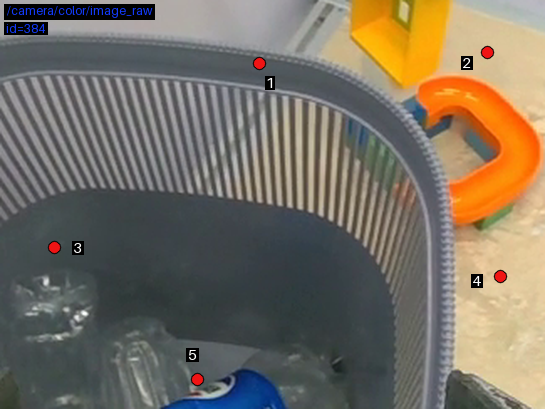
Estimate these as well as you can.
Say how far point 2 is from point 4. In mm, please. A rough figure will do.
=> 236
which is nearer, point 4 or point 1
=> point 1
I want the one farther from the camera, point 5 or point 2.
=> point 2
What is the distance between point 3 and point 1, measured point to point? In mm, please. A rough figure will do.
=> 178
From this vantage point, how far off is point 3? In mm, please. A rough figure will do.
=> 407
